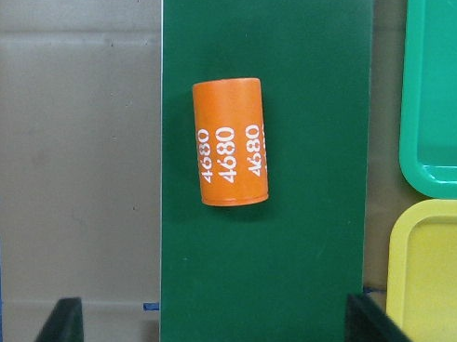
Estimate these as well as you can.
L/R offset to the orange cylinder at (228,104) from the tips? 1.9 centimeters right
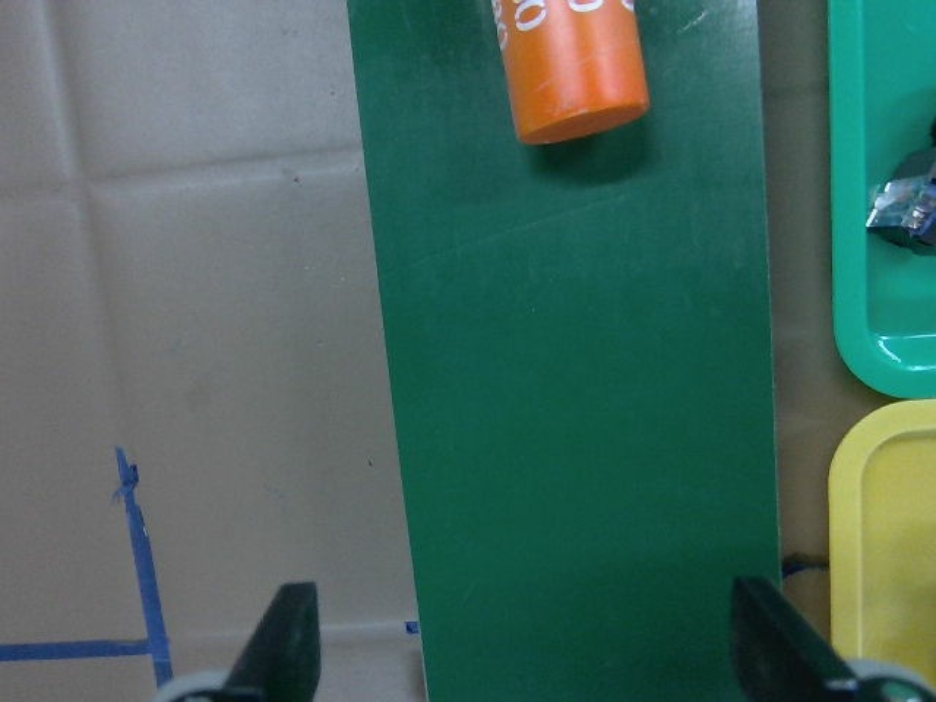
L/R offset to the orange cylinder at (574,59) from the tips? 2.0 centimeters right
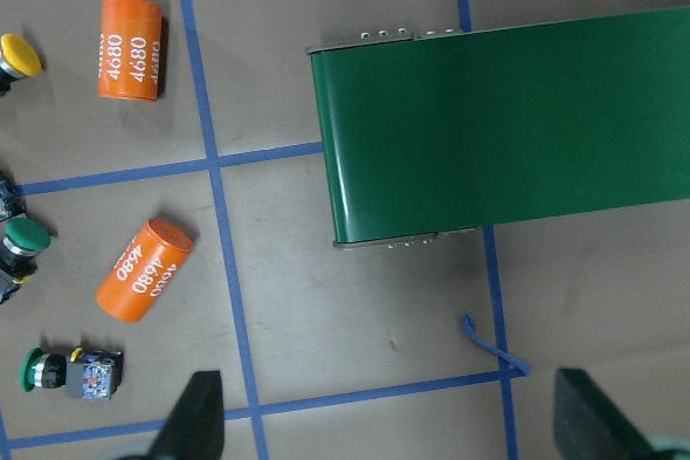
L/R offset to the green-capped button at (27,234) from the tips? 28.7 centimeters left
